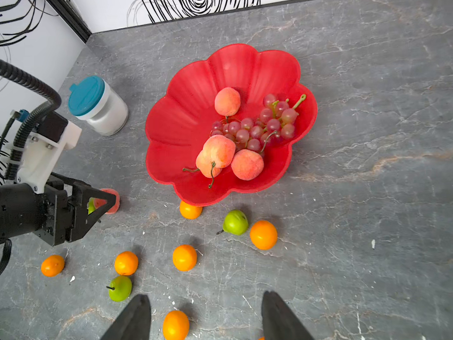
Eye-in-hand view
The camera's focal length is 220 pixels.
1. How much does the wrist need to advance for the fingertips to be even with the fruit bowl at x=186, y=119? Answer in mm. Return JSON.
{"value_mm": 329}
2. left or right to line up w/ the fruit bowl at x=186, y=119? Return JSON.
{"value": "left"}
